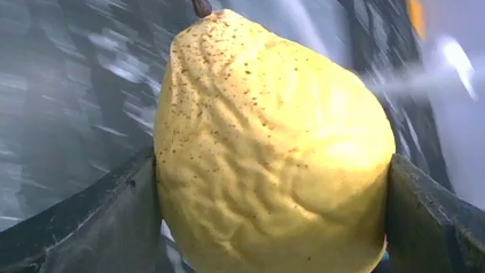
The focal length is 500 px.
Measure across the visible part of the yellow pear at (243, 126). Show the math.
Real span ~ 6.2 cm
Endpoints: (155, 121), (393, 136)
Span in pixels = sqrt((393 - 155)**2 + (136 - 121)**2) = 238 px
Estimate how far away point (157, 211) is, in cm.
12.5
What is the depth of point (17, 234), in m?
0.08
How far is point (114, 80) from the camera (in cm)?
40.3
